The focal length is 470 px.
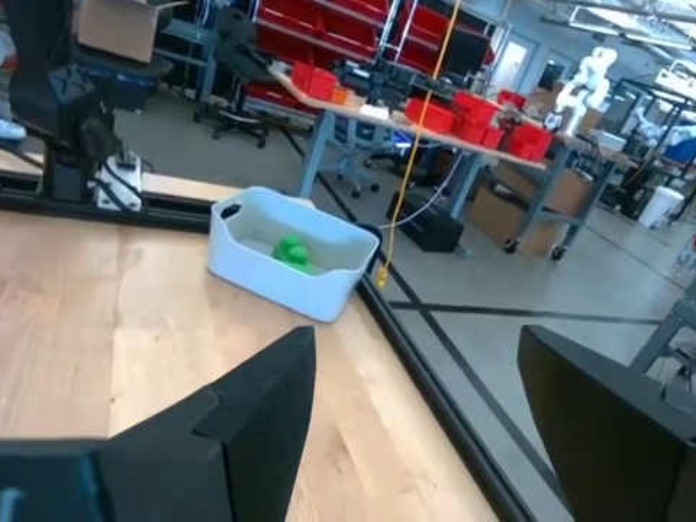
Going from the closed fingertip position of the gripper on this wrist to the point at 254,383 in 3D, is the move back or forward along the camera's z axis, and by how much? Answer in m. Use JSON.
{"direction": "back", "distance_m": 0.033}

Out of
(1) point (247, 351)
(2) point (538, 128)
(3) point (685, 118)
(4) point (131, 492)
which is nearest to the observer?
(4) point (131, 492)

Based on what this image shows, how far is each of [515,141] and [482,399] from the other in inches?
69.99

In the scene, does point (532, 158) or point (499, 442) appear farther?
point (532, 158)

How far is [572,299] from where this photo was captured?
3225 millimetres

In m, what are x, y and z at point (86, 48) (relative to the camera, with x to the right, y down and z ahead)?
(-1.096, -0.892, 2.012)

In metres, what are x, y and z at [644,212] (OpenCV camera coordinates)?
(3.344, -0.548, 5.088)

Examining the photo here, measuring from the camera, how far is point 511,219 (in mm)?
3614

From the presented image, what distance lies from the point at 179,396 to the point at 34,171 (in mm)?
418

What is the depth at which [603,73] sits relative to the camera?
3.083 meters

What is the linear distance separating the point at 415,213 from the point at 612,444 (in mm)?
3268

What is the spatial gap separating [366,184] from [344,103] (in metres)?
1.211

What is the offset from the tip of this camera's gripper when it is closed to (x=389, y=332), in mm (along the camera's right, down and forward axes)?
(35, 69, 464)

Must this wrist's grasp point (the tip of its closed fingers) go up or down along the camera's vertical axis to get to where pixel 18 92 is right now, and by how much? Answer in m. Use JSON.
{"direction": "up", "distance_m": 0.196}

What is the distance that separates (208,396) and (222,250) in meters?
0.499

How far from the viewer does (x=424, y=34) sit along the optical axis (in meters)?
3.912

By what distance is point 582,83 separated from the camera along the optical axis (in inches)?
123.15

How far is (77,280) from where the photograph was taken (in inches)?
19.45

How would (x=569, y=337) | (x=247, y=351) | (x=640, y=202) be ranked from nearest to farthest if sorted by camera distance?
(x=247, y=351) → (x=569, y=337) → (x=640, y=202)

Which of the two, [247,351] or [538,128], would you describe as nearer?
[247,351]

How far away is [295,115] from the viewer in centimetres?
431.4

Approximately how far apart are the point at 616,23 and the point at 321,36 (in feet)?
10.726

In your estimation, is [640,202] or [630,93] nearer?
[630,93]

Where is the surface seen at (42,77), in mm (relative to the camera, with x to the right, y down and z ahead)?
(-313, -189, 495)

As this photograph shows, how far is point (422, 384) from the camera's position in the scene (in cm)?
50.2

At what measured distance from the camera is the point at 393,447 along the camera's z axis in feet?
1.400

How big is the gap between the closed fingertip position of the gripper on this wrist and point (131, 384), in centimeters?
36.1
